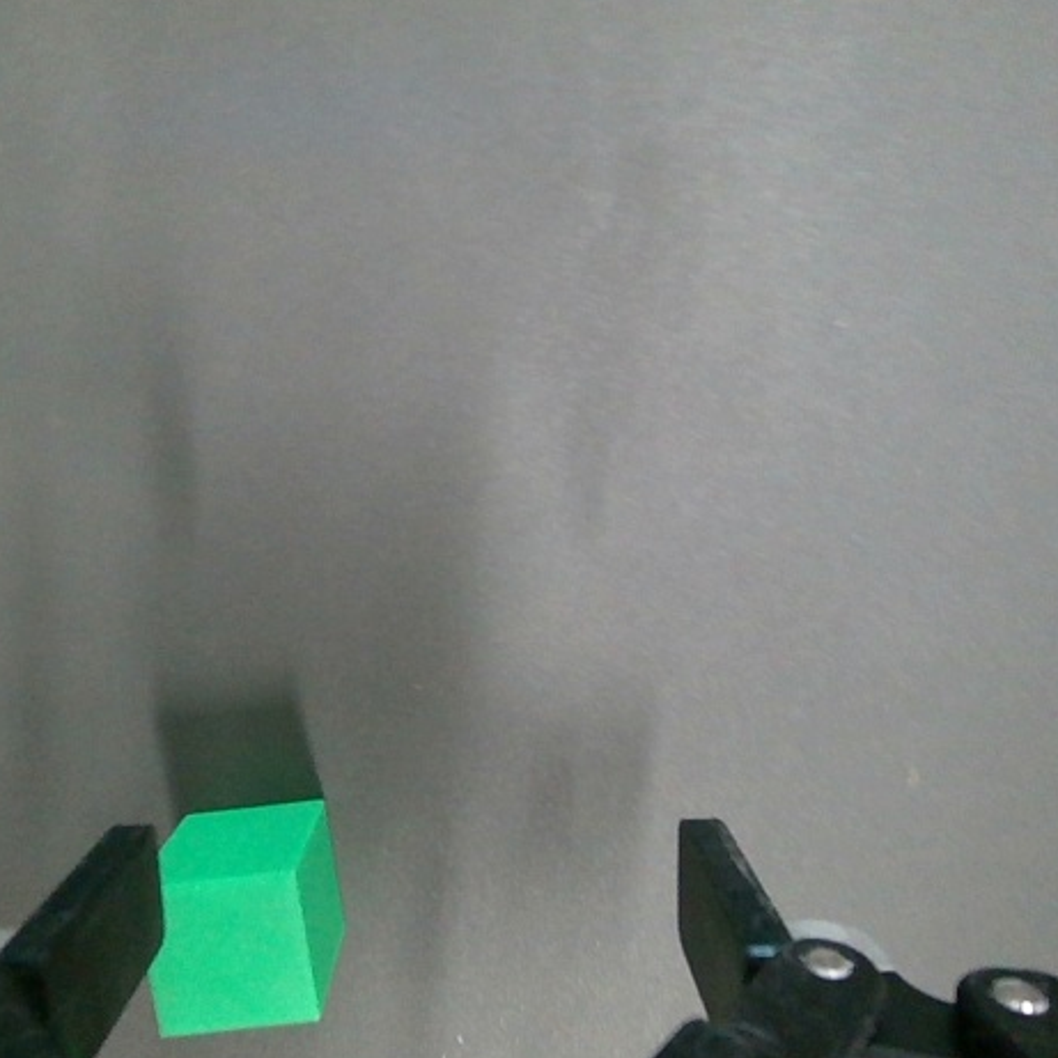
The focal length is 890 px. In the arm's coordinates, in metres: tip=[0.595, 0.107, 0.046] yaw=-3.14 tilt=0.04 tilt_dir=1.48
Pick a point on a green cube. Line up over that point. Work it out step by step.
Green cube: at (246, 921)
Where the gripper would land: (435, 777)
Offset right in the picture ≈ -0.039 m
Offset up in the picture ≈ -0.019 m
Picture right, in the arm's axes = (cos(yaw), sin(yaw)) = (cos(-3.14), sin(-3.14)) = (-1.000, -0.002)
Picture up, in the arm's axes = (-sin(yaw), cos(yaw)) = (0.002, -1.000)
Move = offset right * picture right + offset up * picture up = -0.039 * (-1.000, -0.002) + (-0.019) * (0.002, -1.000) = (0.039, 0.019) m
Target = tip + move = (0.595, 0.107) + (0.039, 0.019) = (0.634, 0.126) m
Length of the move = sqrt(0.039^2 + 0.019^2) = 0.043 m
Lined up to begin with (within 0.02 m)? 0.043 >= 0.02, so no
